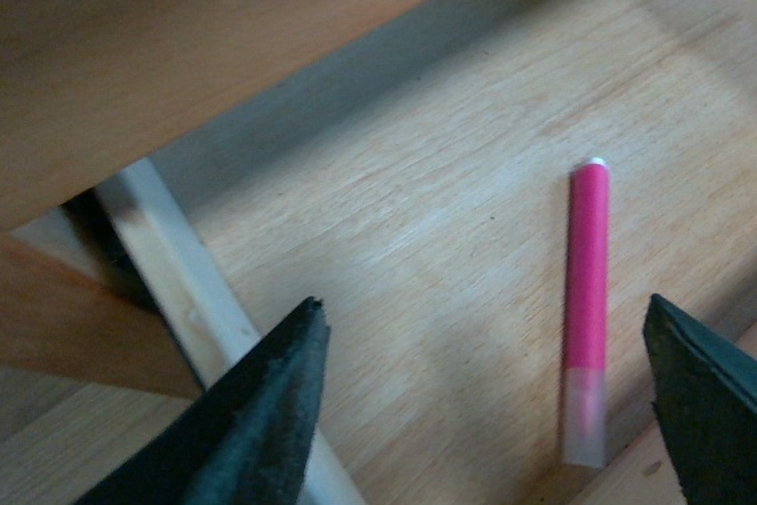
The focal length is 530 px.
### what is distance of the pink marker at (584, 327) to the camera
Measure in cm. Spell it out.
Twenty-two centimetres.

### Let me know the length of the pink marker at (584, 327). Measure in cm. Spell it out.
Thirteen centimetres.

